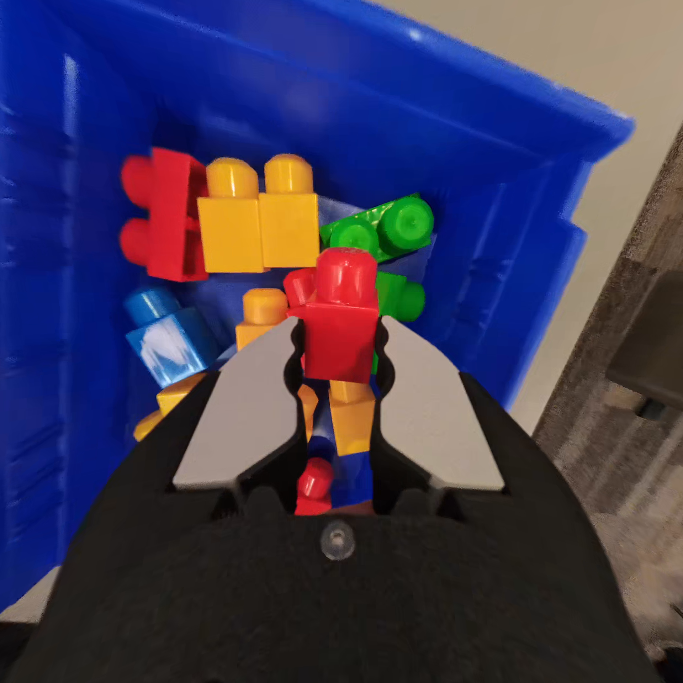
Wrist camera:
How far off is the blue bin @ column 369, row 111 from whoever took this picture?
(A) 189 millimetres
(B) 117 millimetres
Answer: (B)
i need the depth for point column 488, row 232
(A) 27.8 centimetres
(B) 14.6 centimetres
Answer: (B)
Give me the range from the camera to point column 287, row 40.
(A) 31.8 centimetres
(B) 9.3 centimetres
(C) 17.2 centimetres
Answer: (B)
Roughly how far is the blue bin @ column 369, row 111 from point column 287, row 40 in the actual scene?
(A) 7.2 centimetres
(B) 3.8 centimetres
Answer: (B)
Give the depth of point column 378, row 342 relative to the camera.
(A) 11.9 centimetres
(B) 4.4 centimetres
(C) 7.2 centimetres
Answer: (A)
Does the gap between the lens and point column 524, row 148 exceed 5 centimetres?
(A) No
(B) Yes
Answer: (B)
